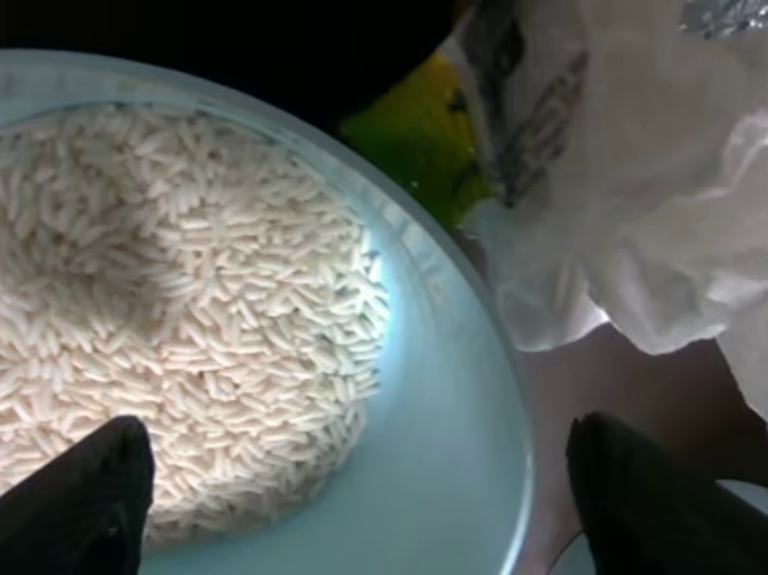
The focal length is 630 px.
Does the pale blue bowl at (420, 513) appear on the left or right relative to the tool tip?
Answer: Right, I think.
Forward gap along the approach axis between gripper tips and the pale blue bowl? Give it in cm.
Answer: Roughly 0.5 cm ahead of the tips.
